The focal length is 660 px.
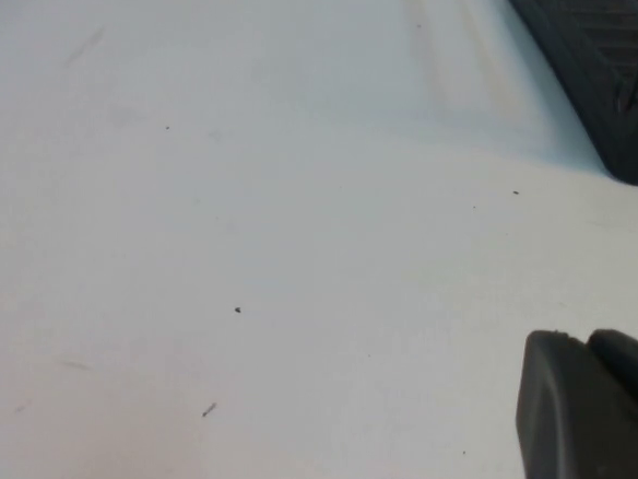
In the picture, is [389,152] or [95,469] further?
[389,152]

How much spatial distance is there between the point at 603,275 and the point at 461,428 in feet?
0.388

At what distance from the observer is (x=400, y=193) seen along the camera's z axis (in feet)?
1.221

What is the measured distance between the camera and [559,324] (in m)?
0.297

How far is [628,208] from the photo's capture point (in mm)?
359

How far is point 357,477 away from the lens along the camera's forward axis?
0.791ft

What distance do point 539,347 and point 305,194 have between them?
0.879ft

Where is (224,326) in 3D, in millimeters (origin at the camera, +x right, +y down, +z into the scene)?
(-42, 39, 297)

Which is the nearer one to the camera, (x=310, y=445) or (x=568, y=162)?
(x=310, y=445)

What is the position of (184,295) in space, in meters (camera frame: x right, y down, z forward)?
(-0.063, 0.027, 0.312)

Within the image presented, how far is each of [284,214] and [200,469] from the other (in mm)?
152

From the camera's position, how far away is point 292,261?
330 mm

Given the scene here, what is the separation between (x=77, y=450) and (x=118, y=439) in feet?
0.050

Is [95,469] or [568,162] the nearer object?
[95,469]

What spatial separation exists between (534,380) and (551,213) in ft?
0.881

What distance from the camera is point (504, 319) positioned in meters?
0.299

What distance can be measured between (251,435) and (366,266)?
4.23 inches

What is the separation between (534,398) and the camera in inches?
4.21

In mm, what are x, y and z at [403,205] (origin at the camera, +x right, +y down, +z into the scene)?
(47, -19, 364)

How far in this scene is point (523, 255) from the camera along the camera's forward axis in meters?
0.333

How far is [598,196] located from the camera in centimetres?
36.7
